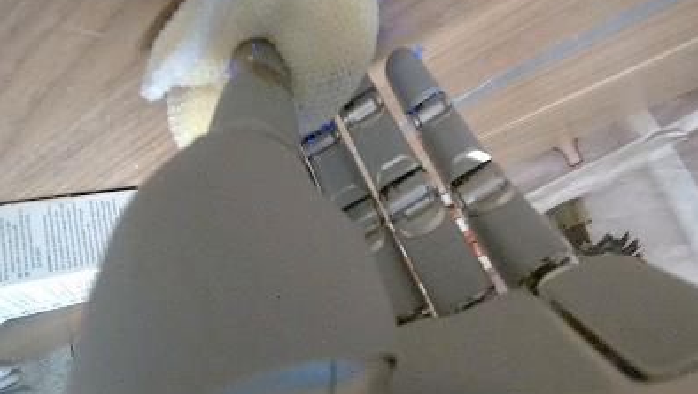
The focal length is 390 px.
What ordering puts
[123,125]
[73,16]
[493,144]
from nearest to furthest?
1. [73,16]
2. [123,125]
3. [493,144]

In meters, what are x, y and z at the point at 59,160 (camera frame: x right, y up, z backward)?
(-0.125, 0.014, -0.174)

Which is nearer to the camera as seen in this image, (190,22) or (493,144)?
(190,22)

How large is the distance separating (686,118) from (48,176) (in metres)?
0.53

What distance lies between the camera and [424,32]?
6.60 inches

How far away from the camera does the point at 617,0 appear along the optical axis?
0.633 ft

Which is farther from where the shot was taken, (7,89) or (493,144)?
(493,144)

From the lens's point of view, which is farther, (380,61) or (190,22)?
(380,61)

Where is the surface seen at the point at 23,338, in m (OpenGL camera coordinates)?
(-0.464, -0.186, -0.562)

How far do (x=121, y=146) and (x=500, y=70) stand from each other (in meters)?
0.20

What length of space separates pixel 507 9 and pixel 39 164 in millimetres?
209

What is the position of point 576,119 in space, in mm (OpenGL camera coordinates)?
(215, 66, -372)

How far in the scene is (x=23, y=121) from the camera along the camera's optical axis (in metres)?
0.14

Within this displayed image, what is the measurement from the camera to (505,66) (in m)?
0.22

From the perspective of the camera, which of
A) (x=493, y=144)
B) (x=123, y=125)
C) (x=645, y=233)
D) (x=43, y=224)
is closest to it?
(x=123, y=125)

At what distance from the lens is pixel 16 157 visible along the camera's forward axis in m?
0.16

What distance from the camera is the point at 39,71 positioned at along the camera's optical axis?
0.412 feet

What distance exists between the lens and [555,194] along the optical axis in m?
0.45

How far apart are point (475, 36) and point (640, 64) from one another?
0.611 feet

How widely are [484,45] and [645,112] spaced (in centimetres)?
33.5

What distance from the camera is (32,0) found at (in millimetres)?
104

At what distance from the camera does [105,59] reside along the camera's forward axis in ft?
0.42

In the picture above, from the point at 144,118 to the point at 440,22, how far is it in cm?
12.6
